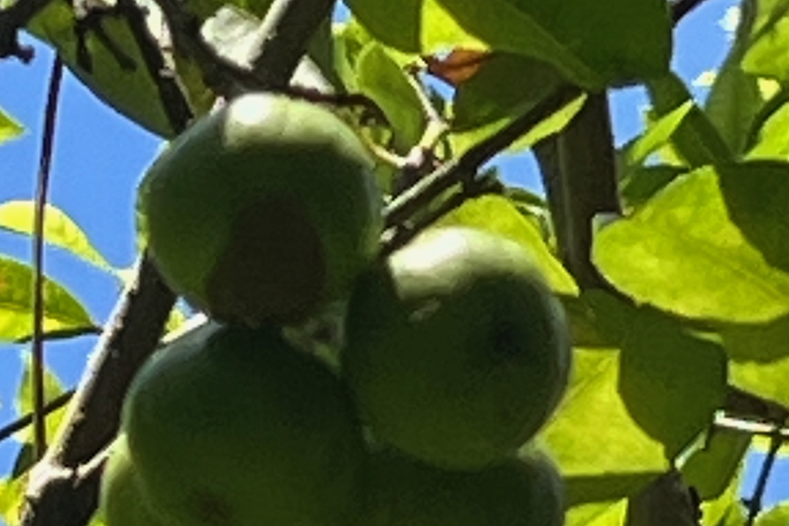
<question>If you stretched a string from the green fruit @ 456,347 straight to the cluster of green fruit @ 314,428, how long would it be?
(A) 43 mm
(B) 91 mm
(C) 132 mm
(D) 62 mm</question>
<answer>(A) 43 mm</answer>
<question>Say the depth of the green fruit @ 456,347.
(A) 3098 mm
(B) 1597 mm
(C) 823 mm
(D) 6011 mm</question>
<answer>(C) 823 mm</answer>
<question>Let me know the depth of the cluster of green fruit @ 314,428.
(A) 844 mm
(B) 1823 mm</question>
<answer>(A) 844 mm</answer>
<question>I'd like to know the distance between pixel 432,273 and pixel 685,400.
(A) 328 mm
(B) 65 mm
(C) 112 mm
(D) 191 mm</question>
<answer>(C) 112 mm</answer>
<question>Estimate the real-world distance between pixel 335,200 and pixel 252,204.</question>
<answer>22 mm</answer>
<question>Less than 2000 mm from the camera: is that where pixel 685,400 is?
(A) No
(B) Yes</question>
<answer>(B) Yes</answer>
